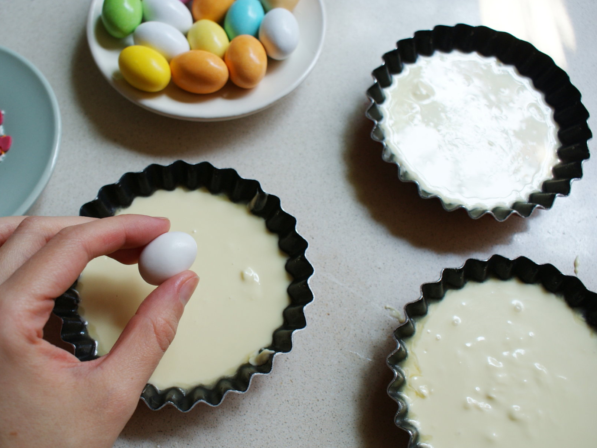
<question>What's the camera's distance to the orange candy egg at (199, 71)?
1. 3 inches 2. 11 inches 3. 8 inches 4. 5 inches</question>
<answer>2.</answer>
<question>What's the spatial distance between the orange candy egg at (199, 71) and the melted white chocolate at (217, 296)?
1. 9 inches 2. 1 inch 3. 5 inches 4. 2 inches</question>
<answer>3.</answer>
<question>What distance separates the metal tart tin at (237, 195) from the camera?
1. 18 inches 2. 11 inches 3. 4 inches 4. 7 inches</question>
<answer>2.</answer>
